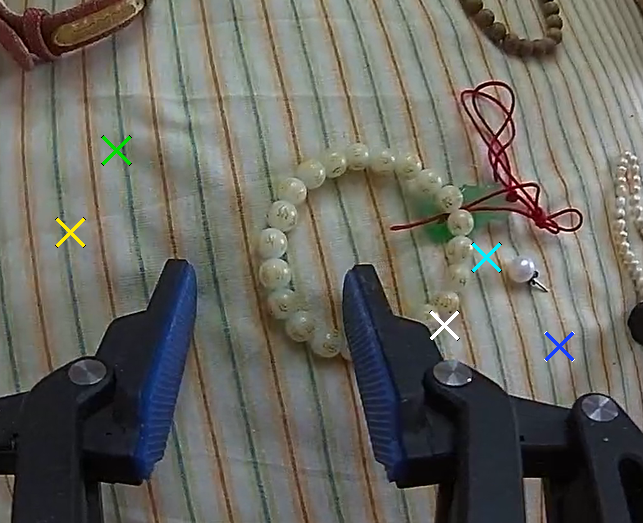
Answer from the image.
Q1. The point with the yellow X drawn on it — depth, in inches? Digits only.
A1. 4.5

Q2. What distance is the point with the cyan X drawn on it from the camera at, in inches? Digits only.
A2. 5.8

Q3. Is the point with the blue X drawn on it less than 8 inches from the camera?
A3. Yes

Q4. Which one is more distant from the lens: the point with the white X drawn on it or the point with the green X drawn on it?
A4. point with the white X drawn on it

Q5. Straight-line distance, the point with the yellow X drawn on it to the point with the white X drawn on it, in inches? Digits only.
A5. 4.1

